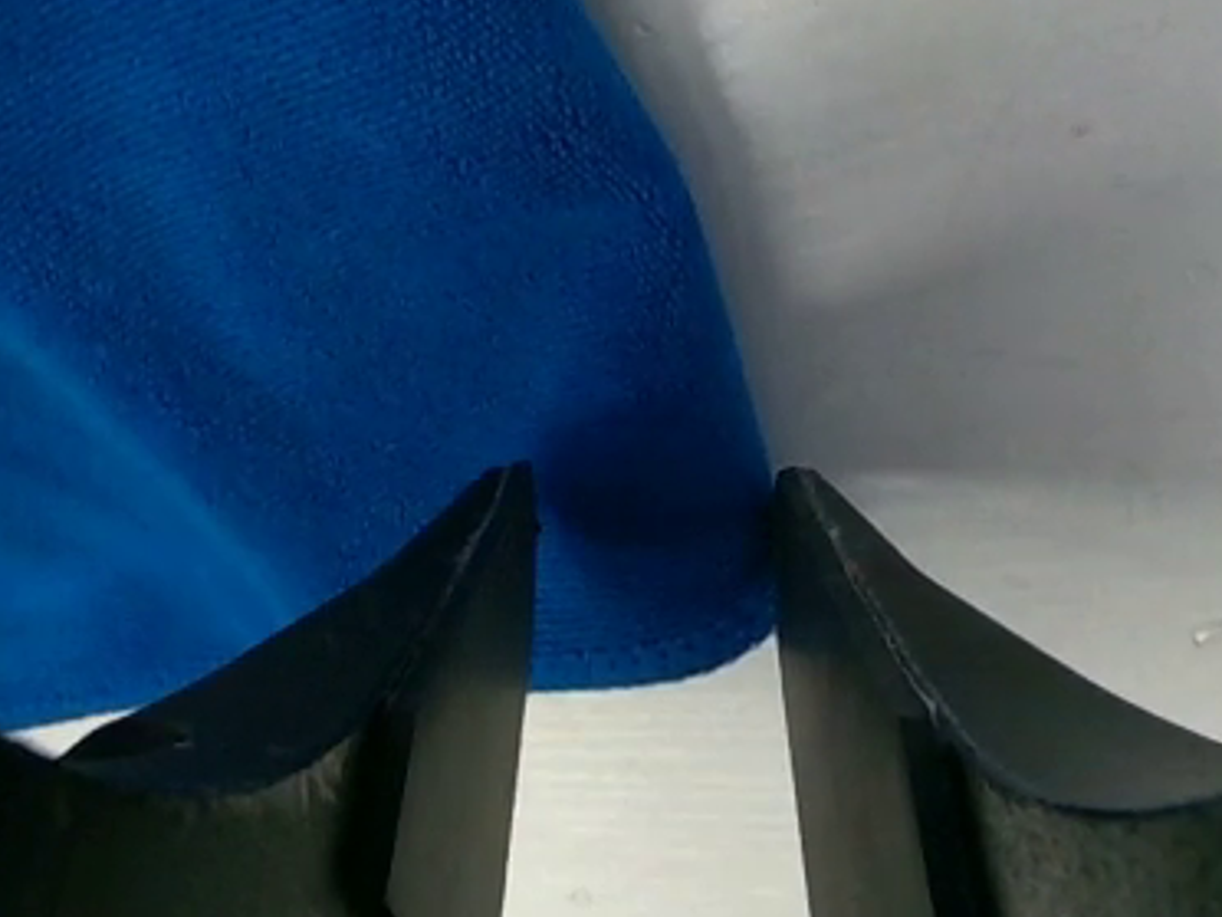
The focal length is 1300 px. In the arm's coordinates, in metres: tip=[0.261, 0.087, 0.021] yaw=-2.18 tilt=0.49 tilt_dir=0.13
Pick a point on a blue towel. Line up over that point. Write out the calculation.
Blue towel: pixel (136, 175)
Where the gripper would land: (662, 480)
Error right in the picture ≈ -0.063 m
Error up in the picture ≈ 0.032 m
Picture right, in the arm's axes = (cos(yaw), sin(yaw)) = (cos(-2.18), sin(-2.18)) = (-0.572, -0.820)
Picture up, in the arm's axes = (-sin(yaw), cos(yaw)) = (0.820, -0.572)
Move = error right · picture right + error up · picture up = -0.063 · (-0.572, -0.820) + 0.032 · (0.820, -0.572) = (0.062, 0.033) m
Goal = tip + move = (0.261, 0.087) + (0.062, 0.033) = (0.323, 0.120) m
Length of the move = √(0.062² + 0.033²) = 0.070 m
Already lined up (within 0.02 m)? 0.070 ≥ 0.02, so no
